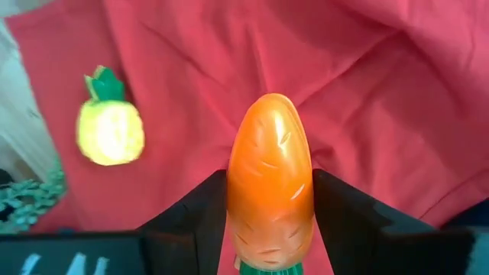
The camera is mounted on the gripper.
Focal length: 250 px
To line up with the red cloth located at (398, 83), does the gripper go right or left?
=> Right.
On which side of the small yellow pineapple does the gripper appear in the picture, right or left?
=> Right.
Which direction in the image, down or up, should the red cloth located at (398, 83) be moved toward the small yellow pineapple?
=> Down.
